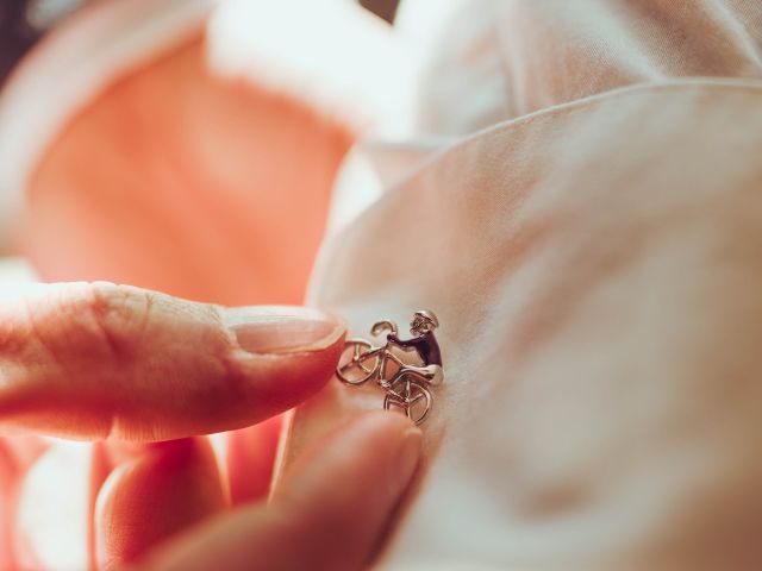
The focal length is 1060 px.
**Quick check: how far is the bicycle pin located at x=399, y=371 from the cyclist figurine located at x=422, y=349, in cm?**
0.4

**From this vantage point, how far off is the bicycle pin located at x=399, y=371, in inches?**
4.7

